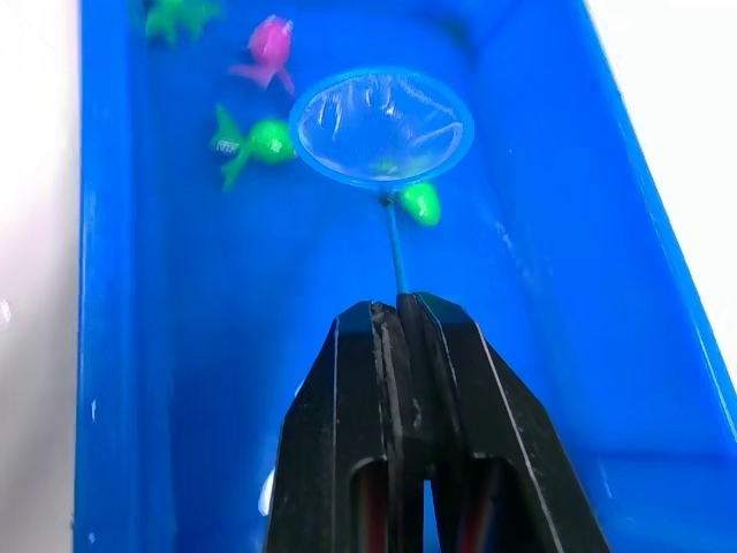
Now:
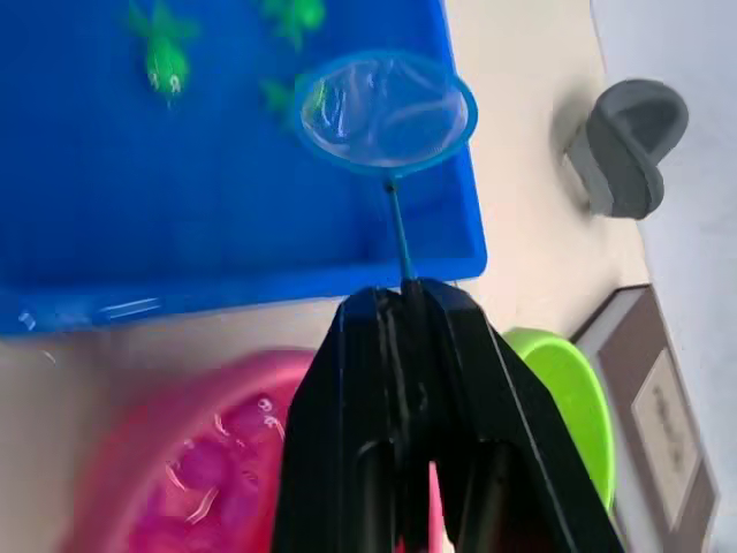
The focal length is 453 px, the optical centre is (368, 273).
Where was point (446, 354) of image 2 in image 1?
on the gripper
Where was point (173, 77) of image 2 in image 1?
moved
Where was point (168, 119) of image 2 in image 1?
hidden
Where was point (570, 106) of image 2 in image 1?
out of view
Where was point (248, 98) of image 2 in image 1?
hidden
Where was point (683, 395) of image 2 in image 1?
out of view
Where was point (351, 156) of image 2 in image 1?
moved
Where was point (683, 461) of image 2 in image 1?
out of view
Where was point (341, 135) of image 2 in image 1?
moved
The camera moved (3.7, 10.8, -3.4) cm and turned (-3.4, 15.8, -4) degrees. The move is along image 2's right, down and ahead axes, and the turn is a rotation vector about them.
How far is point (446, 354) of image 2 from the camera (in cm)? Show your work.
Same point in image 1: it moves with the camera, so can't triangulate
Depth: about 6.7 cm
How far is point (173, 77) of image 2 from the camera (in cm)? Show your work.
Same point in image 1: it moved, so can't triangulate
Depth: about 20.3 cm
